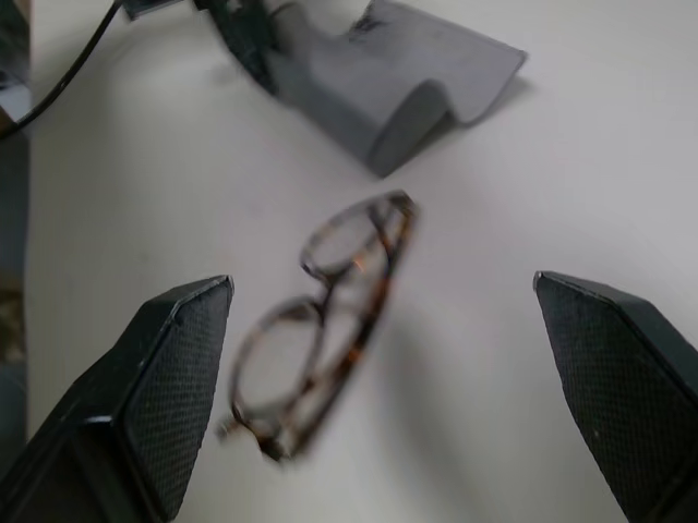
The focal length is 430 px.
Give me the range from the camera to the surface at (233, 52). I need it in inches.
10.6
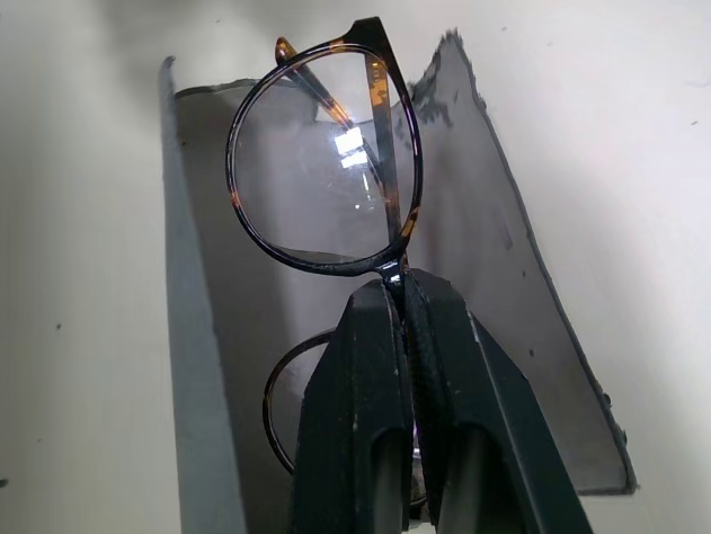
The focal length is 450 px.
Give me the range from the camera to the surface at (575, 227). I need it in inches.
7.0
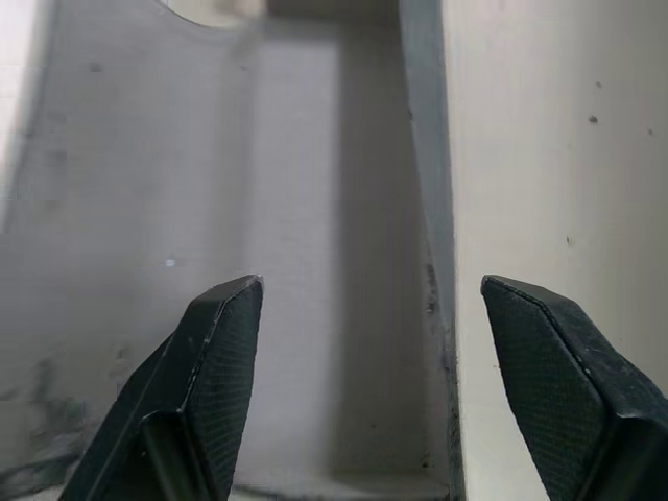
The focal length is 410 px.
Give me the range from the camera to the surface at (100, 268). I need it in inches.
5.2
